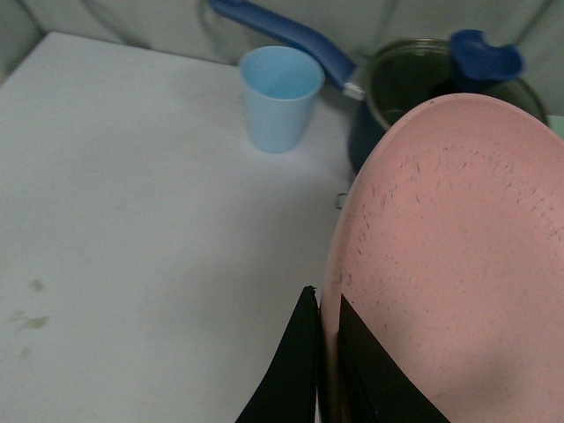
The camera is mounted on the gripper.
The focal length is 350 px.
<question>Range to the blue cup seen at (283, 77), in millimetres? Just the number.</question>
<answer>351</answer>
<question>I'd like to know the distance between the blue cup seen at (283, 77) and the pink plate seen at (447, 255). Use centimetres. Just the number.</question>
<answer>27</answer>
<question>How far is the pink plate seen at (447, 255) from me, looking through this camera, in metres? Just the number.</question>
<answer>0.15</answer>
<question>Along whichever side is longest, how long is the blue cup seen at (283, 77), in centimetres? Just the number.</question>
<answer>10</answer>
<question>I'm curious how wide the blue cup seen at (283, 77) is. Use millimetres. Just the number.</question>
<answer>64</answer>
